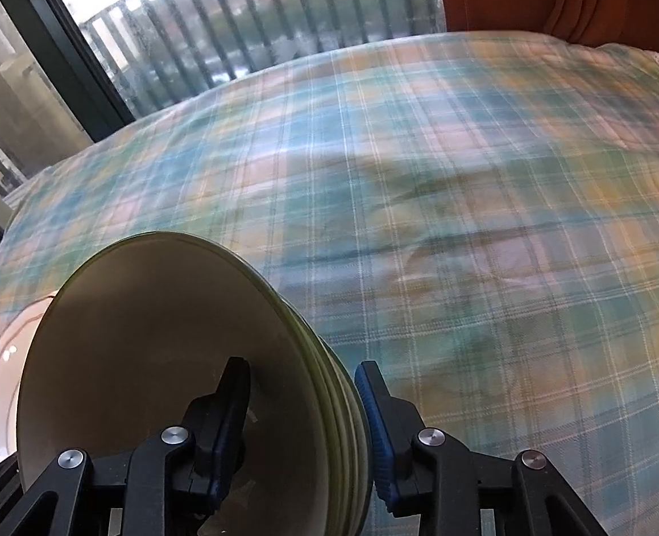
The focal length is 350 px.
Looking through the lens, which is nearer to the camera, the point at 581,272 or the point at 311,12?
the point at 581,272

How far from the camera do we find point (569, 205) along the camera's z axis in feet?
0.682

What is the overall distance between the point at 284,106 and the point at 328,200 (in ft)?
0.571

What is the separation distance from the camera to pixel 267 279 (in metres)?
0.227

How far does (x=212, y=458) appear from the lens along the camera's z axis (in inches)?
2.65

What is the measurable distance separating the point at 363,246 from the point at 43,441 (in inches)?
8.11

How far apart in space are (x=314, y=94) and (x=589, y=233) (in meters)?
0.310

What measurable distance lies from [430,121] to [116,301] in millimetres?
286

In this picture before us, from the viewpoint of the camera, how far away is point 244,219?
0.869ft

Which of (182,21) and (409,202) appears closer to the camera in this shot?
(409,202)

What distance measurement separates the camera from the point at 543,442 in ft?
0.441

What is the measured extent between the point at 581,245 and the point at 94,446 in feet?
0.951

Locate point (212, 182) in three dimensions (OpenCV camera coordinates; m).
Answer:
(-0.107, -0.079, 0.305)

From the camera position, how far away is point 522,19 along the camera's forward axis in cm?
34.8

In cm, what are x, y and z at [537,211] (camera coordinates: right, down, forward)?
(14.5, -4.0, 21.1)

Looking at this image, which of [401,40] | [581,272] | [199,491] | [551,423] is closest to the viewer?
[199,491]

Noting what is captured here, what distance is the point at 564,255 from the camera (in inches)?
7.41

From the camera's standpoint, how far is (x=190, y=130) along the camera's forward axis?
386 millimetres

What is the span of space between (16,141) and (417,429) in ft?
9.283

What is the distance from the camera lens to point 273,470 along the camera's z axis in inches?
4.20

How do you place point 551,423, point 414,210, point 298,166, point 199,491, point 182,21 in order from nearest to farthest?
1. point 199,491
2. point 551,423
3. point 414,210
4. point 298,166
5. point 182,21

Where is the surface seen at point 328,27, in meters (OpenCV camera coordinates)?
(0.009, -0.429, 0.521)

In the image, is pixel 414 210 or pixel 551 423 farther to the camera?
pixel 414 210
